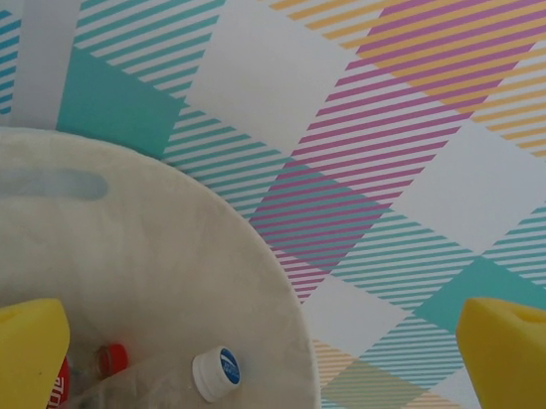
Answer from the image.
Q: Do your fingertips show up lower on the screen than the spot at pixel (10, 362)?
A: No
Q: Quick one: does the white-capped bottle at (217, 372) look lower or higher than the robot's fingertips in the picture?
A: Lower
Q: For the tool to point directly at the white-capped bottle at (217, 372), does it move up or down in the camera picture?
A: Down
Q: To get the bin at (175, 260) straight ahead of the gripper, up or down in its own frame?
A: Down
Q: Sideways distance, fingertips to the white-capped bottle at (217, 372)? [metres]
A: Left by 0.028 meters
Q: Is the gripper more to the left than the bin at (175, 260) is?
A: No
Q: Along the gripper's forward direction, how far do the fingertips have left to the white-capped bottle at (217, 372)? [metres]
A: Approx. 0.107 meters
